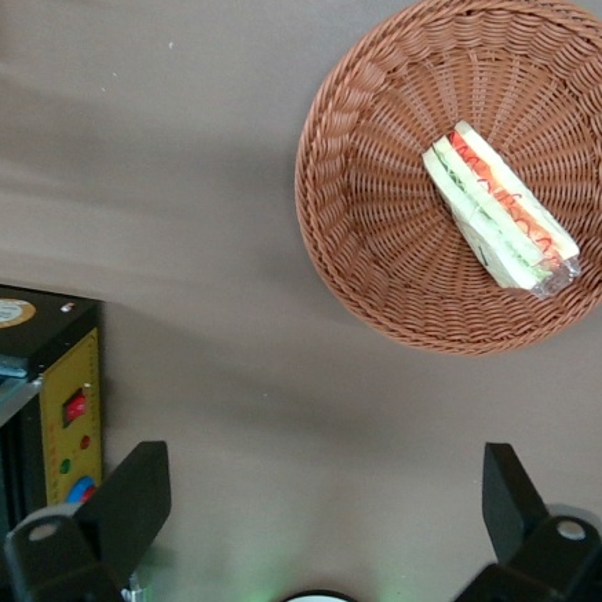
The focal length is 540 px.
<question>Give the distance from the end effector fingertips to the sandwich seen at (497,210). Roughly is fine. Say it as you would aloud.</question>
<answer>twenty-eight centimetres</answer>
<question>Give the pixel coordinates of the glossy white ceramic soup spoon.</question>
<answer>glossy white ceramic soup spoon not found</answer>
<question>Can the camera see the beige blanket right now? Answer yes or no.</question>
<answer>no</answer>
<question>Find the basket and give the pixel.</question>
<answer>(339,216)</answer>
